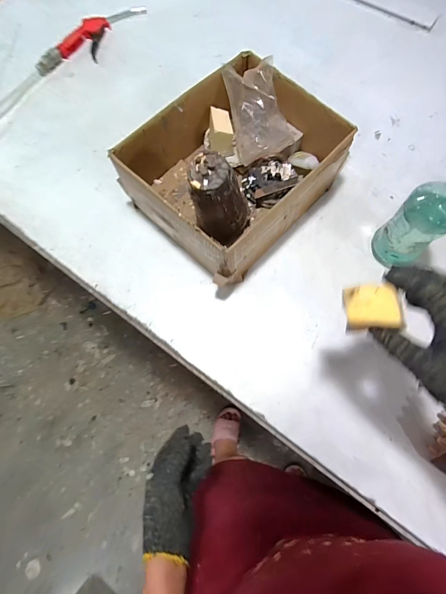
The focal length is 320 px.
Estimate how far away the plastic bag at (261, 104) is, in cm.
55.5
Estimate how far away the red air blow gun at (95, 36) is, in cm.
70.9
